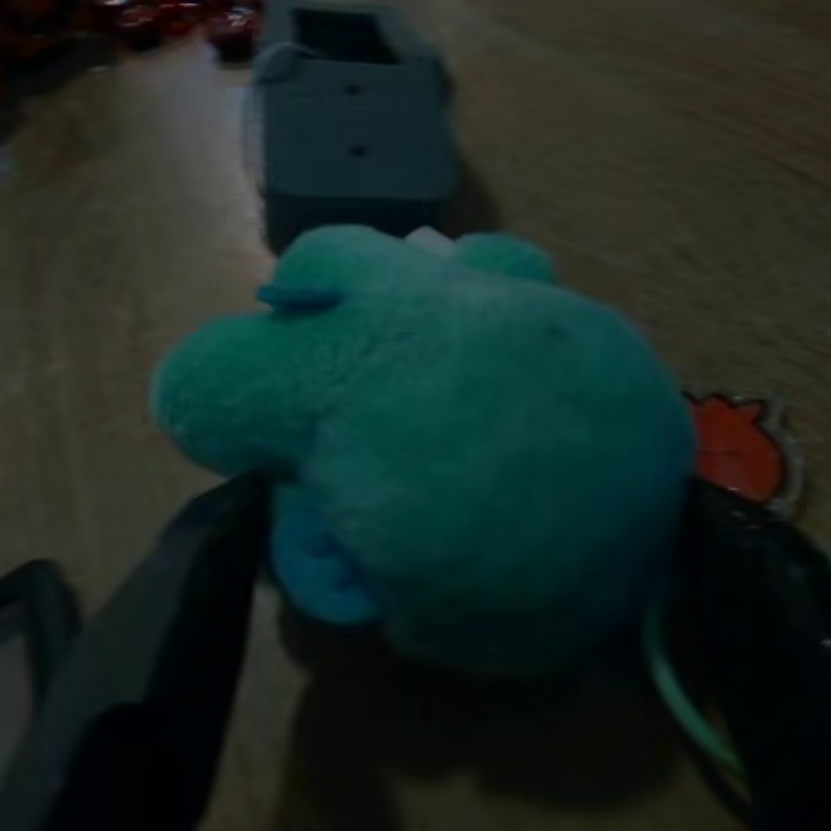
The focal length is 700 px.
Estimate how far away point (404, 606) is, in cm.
9.2
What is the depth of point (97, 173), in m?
0.227
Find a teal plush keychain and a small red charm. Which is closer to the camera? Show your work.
Teal plush keychain: at (454, 433), depth ≈ 9.0 cm
Small red charm: at (740, 445), depth ≈ 13.7 cm
Depths: 9.0 < 13.7
Closer: teal plush keychain
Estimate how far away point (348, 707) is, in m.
0.115
